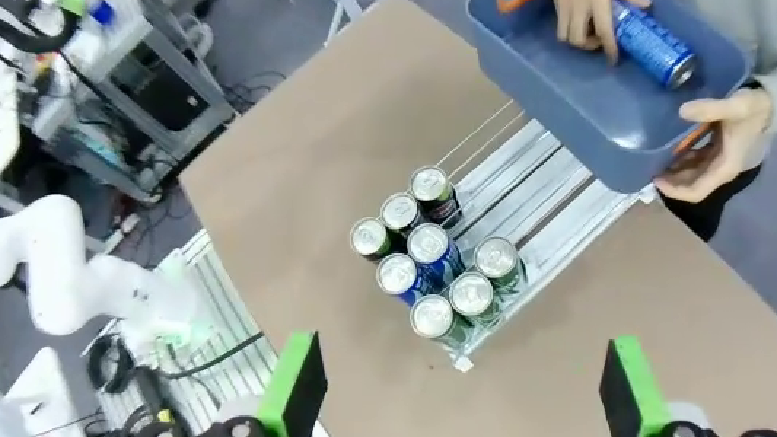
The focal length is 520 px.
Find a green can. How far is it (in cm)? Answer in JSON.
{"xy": [433, 319], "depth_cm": 60.7}
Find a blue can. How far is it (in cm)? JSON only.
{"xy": [650, 42], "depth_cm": 51.5}
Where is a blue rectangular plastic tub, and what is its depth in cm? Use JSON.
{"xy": [637, 133], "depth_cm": 54.8}
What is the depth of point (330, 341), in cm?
77.5
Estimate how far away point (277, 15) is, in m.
2.386
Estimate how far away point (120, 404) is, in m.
0.952
